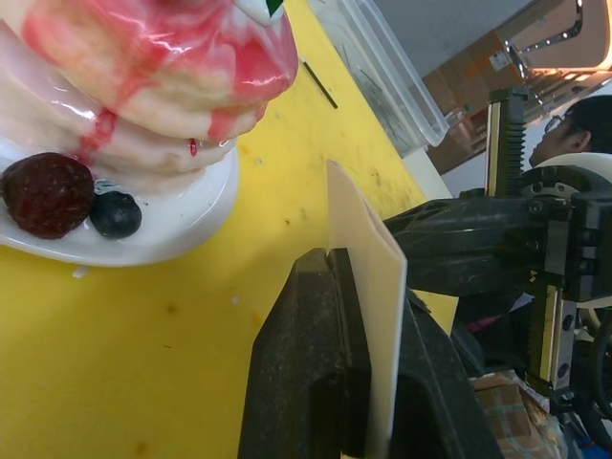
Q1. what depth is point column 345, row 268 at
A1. approximately 7.6 centimetres

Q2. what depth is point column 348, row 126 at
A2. approximately 33.2 centimetres

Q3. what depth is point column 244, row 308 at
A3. approximately 14.5 centimetres

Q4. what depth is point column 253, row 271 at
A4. approximately 15.8 centimetres

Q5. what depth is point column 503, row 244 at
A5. approximately 12.7 centimetres

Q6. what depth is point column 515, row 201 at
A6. approximately 12.9 centimetres

